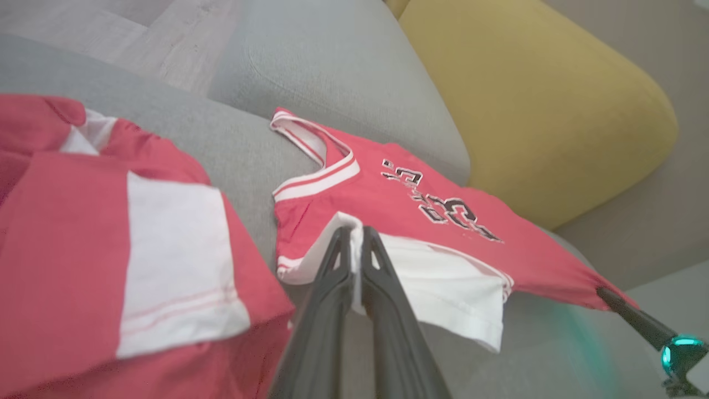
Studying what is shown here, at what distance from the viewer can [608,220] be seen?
680 millimetres

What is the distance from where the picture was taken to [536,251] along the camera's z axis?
33.8 centimetres

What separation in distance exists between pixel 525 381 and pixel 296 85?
0.47m

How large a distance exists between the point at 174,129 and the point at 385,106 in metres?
0.38

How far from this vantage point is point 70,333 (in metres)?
0.08

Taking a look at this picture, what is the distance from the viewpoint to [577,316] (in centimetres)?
37.2

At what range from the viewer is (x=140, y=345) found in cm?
8.1

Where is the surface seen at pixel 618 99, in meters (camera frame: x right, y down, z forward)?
(0.489, -0.209, 0.479)

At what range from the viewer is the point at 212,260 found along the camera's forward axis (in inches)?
4.34

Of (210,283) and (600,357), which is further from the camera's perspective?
(600,357)

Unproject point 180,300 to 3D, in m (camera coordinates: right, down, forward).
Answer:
(-0.062, 0.032, 0.095)

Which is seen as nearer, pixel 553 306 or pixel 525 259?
pixel 525 259

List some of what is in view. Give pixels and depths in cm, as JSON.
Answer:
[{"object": "yellow cushion", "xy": [543, 111], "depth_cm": 57.1}, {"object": "crumpled garment", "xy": [83, 249], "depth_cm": 9.5}]

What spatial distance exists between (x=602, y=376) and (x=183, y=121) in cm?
54.8

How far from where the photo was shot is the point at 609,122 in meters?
0.49

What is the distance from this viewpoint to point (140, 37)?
0.78 m

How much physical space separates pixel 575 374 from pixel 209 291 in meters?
0.39

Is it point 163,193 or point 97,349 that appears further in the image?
point 163,193
